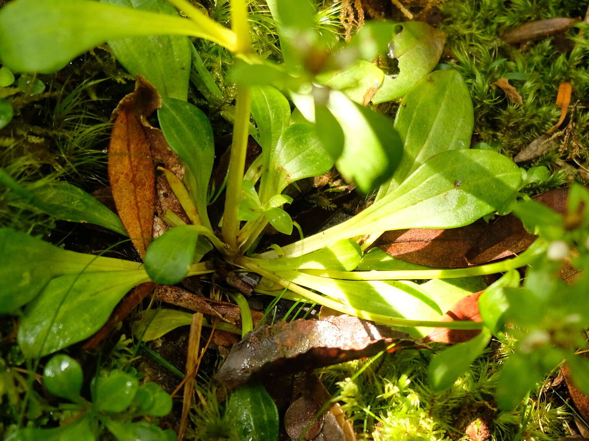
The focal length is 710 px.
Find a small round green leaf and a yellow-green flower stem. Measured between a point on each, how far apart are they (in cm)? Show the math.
Small round green leaf: pixel (114, 391), depth: about 15.4 cm
Yellow-green flower stem: pixel (350, 308), depth: about 17.6 cm
Gap across the image: about 5.6 cm
Depth gap = 17.6 - 15.4 = 2.2 cm
Distance = sqrt(gap across the image^2 + depth gap^2) = sqrt(5.6^2 + 2.2^2) = 6.0 cm
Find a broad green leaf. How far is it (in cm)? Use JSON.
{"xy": [430, 199], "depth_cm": 18.7}
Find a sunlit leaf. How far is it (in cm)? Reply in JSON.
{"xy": [149, 49], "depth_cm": 18.7}
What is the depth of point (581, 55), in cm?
22.2
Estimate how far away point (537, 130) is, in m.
0.218
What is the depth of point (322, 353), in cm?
16.7
